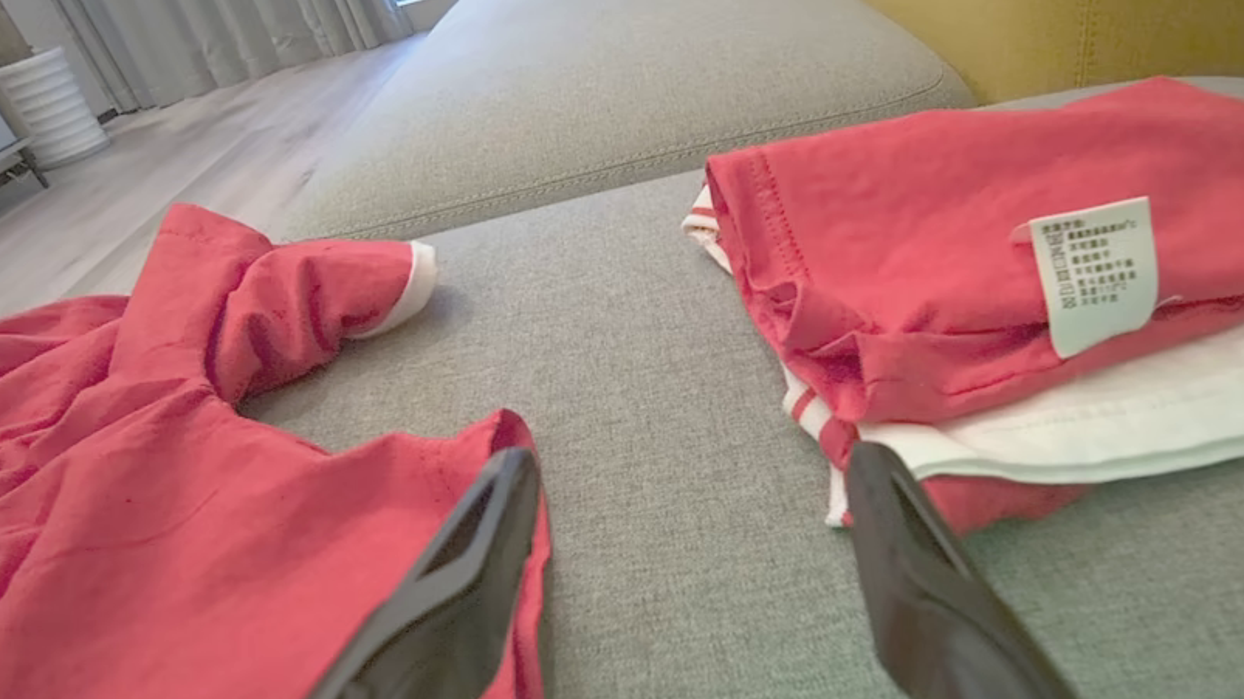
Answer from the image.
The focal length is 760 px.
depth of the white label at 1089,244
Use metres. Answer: About 0.174 m from the camera.
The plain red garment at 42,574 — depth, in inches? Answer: I'd estimate 6.6 in.
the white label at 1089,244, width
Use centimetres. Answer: My estimate is 2.5 cm.
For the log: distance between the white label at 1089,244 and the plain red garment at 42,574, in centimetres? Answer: They're about 25.0 cm apart.
